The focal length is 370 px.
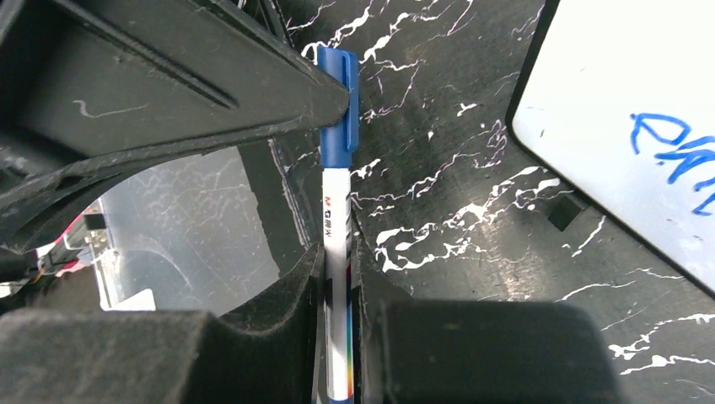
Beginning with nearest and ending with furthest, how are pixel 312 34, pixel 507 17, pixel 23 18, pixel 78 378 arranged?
pixel 78 378 → pixel 23 18 → pixel 507 17 → pixel 312 34

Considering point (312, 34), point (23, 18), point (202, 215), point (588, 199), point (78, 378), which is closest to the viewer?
point (78, 378)

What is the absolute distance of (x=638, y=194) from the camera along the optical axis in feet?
0.630

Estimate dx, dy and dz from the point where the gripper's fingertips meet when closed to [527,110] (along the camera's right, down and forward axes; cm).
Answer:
(11.0, -7.5, 7.0)

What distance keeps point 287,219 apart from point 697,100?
33.6 centimetres

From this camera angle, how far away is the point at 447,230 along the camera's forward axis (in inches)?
11.87

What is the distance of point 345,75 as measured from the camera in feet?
0.387

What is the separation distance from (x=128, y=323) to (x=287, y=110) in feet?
0.293

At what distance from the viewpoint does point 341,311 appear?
14.1 centimetres

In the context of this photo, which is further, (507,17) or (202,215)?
(202,215)

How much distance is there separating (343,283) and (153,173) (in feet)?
1.693

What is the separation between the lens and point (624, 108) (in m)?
0.167

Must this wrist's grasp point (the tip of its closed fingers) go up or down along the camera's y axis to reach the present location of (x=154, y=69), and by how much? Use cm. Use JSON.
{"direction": "up", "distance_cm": 5.6}

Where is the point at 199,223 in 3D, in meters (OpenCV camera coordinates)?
(-0.213, 0.024, 0.490)

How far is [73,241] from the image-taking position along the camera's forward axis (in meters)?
0.678

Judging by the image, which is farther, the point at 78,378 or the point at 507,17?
the point at 507,17

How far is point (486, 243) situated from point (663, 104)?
0.154 m

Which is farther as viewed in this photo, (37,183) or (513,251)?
(513,251)

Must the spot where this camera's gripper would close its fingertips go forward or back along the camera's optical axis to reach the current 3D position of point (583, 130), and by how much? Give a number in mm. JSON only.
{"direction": "forward", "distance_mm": 45}

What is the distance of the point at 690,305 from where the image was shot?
0.220m

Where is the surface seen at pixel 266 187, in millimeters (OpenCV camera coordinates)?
(-104, -21, 414)

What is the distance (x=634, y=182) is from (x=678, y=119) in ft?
0.154

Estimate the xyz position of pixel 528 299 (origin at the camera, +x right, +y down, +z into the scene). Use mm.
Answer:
(126, 69, 270)

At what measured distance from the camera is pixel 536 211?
26.4cm

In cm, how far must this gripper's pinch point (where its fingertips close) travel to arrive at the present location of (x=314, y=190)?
23.2

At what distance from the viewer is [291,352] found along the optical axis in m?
0.066

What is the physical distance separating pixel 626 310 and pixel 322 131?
238 mm
